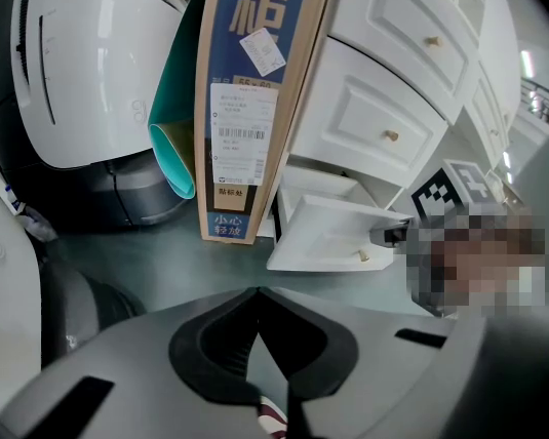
- closest to lens, the spot at 197,254 or the spot at 136,102: the spot at 136,102
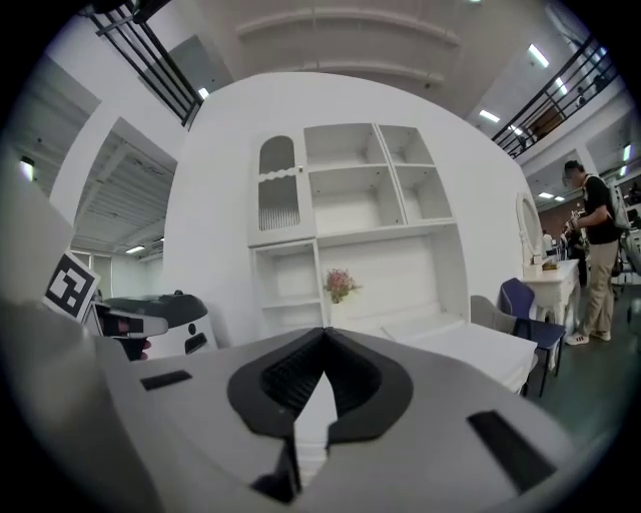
- closest to lens, the spot at 337,172 or the spot at 288,324: the spot at 337,172
